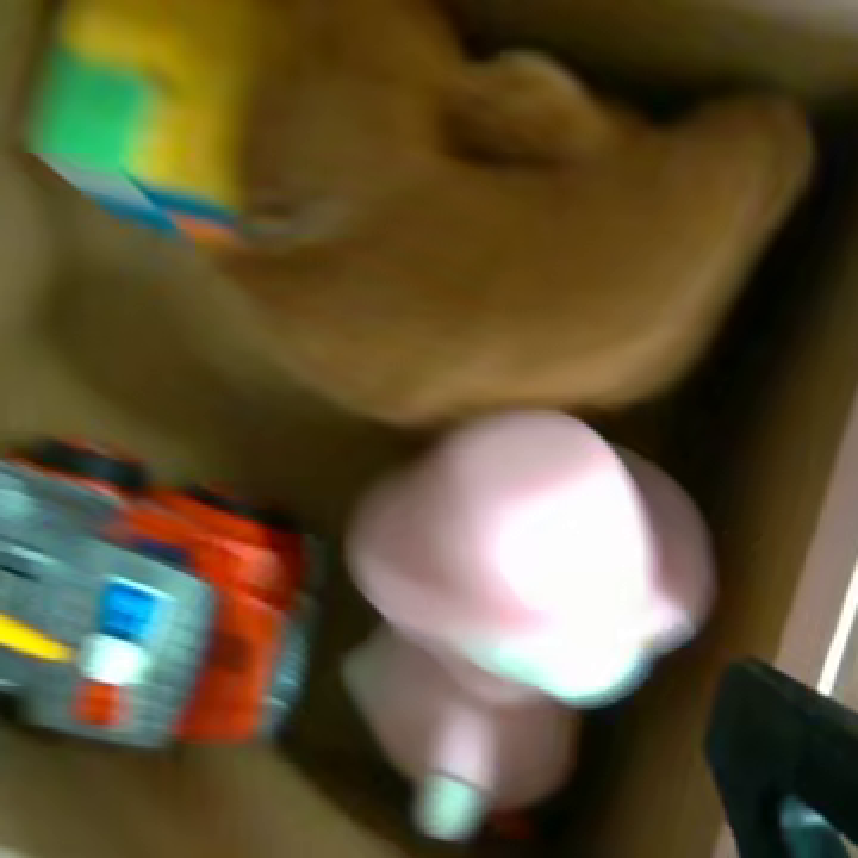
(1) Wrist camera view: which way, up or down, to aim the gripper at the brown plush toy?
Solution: up
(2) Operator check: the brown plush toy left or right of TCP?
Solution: right
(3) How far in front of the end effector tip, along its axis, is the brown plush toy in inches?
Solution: 3.2
